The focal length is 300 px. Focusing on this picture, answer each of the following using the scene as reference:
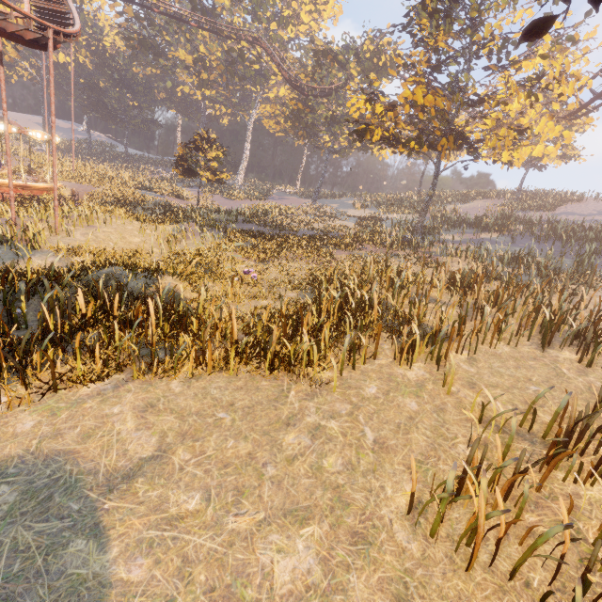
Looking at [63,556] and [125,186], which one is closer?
[63,556]

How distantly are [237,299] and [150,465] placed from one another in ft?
23.2

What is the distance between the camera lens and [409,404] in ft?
21.2

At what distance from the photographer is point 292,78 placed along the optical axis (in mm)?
36375

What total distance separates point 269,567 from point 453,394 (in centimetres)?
513

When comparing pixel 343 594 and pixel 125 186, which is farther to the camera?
pixel 125 186

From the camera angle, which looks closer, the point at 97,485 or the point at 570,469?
the point at 97,485

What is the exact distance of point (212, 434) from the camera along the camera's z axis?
5.45 meters

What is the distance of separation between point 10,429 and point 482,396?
906cm

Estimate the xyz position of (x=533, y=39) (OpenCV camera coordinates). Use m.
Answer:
(3.25, -3.65, 4.20)

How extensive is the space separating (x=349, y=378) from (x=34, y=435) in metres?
6.00

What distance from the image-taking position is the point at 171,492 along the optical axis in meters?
4.40

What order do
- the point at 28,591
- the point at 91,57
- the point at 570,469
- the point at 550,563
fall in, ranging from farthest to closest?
the point at 91,57, the point at 570,469, the point at 550,563, the point at 28,591

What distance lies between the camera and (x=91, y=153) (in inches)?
2511

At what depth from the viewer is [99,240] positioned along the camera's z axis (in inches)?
671

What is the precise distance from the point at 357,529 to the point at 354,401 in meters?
2.59

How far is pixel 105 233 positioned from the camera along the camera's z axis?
1791 cm

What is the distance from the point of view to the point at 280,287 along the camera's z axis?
1358 cm

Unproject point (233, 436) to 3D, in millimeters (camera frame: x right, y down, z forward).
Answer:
(-1213, 2452, 5430)

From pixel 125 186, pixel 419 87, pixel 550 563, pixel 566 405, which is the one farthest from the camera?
pixel 125 186

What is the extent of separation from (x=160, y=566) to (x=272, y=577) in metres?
1.33

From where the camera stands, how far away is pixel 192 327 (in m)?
8.52

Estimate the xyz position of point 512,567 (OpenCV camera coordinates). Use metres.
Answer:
(2.65, 3.35, 3.78)
